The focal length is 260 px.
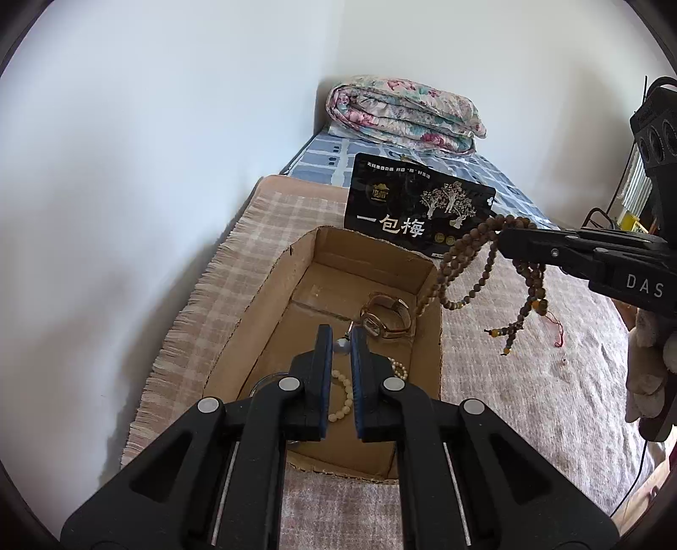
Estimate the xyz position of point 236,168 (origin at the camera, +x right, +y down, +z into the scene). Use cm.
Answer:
(-18.1, -17.2, 41.0)

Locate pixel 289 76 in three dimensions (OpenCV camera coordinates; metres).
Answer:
(-0.131, -0.495, 0.541)

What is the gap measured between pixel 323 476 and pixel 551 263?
9.30 inches

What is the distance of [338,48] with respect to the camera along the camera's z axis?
111.6cm

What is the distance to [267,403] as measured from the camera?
0.069 metres

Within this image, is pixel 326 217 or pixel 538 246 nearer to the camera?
pixel 538 246

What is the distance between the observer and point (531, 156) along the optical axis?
138.9cm

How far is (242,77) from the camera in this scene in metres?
0.321

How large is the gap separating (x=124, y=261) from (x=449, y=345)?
0.375 metres

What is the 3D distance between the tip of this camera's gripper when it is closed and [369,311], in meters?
0.186

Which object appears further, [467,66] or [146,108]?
[467,66]

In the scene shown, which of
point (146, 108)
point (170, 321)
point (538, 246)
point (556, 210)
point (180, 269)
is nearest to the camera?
point (538, 246)

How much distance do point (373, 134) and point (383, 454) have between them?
114.4 centimetres

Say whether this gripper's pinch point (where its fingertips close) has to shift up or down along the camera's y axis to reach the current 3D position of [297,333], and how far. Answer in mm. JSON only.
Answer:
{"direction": "down", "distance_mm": 39}

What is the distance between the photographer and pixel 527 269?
0.133 metres

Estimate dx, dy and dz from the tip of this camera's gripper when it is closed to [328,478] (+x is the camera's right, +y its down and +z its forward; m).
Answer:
(-0.009, 0.151, 0.041)

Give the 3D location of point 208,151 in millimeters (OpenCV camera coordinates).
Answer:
(-182, -160, 306)

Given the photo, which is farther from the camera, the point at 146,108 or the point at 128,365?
the point at 128,365

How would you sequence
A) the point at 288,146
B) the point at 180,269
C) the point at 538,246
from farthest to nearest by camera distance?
the point at 288,146, the point at 180,269, the point at 538,246

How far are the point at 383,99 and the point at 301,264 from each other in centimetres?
96.7

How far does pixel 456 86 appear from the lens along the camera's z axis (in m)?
1.203

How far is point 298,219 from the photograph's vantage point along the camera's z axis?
0.467m

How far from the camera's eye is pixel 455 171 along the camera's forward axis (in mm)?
957

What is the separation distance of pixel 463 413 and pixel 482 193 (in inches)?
15.37

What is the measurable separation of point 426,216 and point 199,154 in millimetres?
351

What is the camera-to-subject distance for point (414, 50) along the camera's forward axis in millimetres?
1095

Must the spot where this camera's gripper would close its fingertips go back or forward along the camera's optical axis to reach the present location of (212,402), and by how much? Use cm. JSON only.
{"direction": "back", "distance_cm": 6.4}
